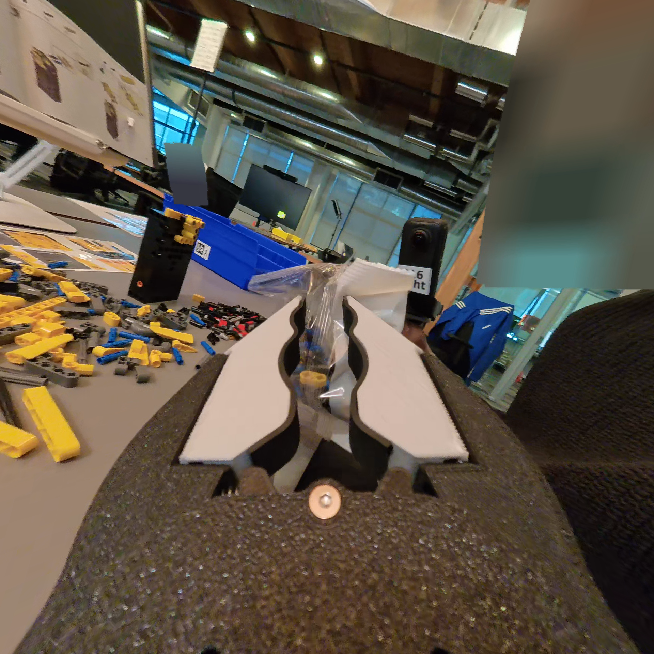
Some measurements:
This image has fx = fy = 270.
Operator: Range to the point at (x=246, y=477)?
Robot: 5.9 centimetres
Operator: Range to the point at (x=319, y=603)?
Robot: 4.0 centimetres
Operator: Range to the point at (x=177, y=460)?
Robot: 6.3 centimetres
Operator: Range to the point at (x=143, y=109)?
Robot: 47.0 centimetres
